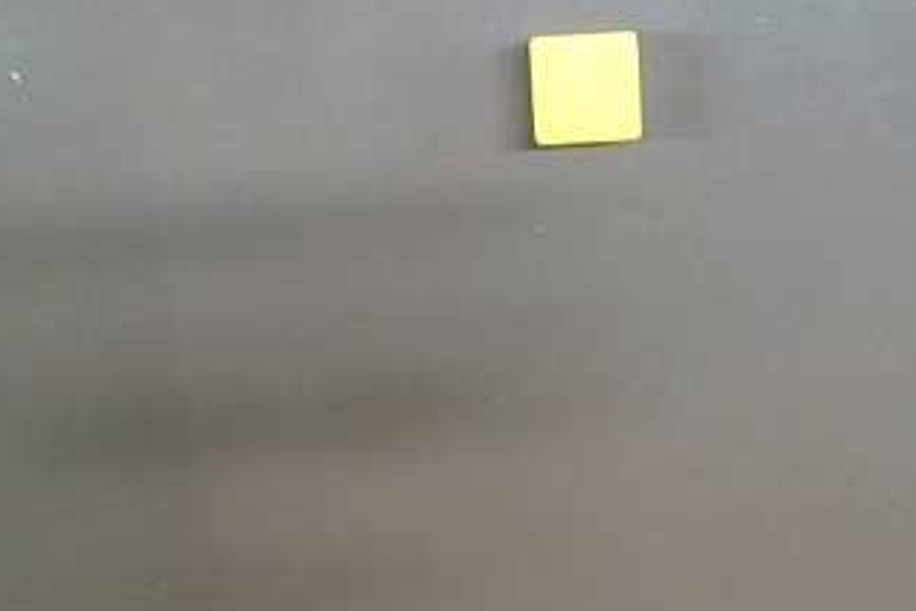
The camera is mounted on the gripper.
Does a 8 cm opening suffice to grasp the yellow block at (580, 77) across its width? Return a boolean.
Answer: true
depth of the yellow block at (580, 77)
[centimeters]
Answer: 50.0 cm
